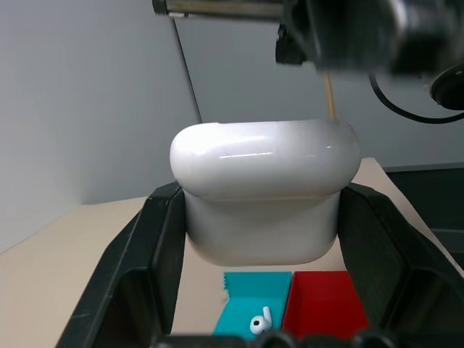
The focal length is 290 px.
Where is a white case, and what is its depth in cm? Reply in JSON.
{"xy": [265, 192], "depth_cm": 7.5}
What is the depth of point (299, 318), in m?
0.247
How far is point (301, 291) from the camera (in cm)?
26.5
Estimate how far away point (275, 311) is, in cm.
26.3
